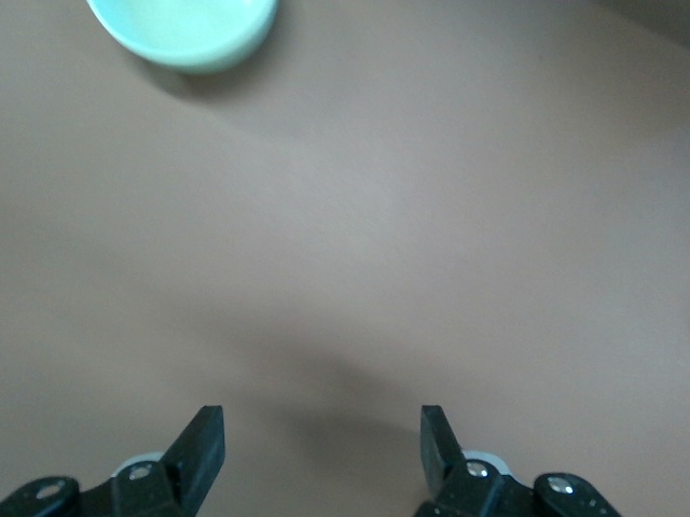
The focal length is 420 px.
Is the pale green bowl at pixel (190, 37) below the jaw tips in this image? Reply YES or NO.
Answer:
NO.
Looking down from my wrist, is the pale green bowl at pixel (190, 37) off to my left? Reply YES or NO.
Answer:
YES
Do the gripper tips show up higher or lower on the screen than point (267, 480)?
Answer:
The gripper tips are higher in the photo.
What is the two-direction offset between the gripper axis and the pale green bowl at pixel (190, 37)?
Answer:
Go 11 centimeters left and 23 centimeters up.
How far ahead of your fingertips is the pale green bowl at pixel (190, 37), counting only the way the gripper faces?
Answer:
About 18 centimeters along the axis.
